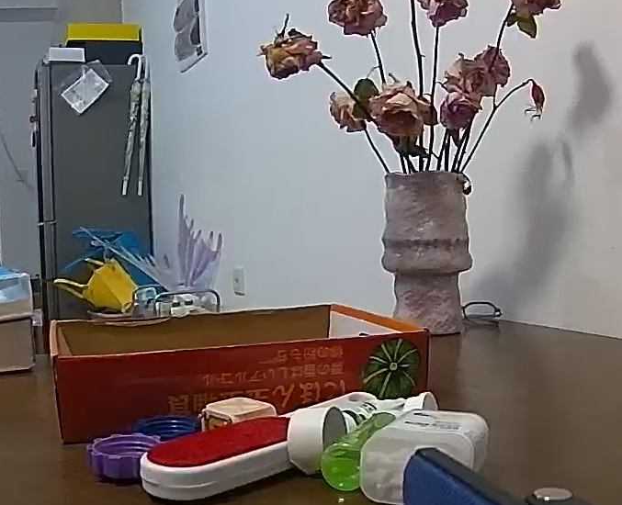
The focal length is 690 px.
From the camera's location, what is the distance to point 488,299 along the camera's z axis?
3.932ft

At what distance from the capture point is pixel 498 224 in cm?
117.2

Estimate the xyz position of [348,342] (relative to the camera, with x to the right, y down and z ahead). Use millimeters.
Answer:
(33, 76, 581)

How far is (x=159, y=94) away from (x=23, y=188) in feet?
6.837

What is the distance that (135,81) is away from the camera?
132.18 inches

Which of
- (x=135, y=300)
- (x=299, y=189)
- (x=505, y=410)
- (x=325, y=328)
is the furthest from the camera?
(x=135, y=300)

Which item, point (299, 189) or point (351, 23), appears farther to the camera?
point (299, 189)

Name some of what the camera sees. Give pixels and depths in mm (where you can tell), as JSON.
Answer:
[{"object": "green tube", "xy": [344, 458], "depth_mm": 413}, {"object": "white cotton-swab box", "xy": [425, 444]}, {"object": "red cardboard box", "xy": [236, 379], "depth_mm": 546}]

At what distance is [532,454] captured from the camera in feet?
1.554

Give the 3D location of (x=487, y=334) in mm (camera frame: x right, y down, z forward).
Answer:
(259, 116, 975)

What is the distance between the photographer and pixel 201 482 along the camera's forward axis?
38.6cm

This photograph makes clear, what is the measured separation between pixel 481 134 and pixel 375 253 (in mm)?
467

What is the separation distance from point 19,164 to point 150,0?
202.8 cm

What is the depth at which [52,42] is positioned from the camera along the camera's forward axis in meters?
4.691

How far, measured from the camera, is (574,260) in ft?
3.316

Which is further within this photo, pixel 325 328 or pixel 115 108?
pixel 115 108

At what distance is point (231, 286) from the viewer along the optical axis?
240.3 cm

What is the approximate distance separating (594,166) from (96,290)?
7.999 ft
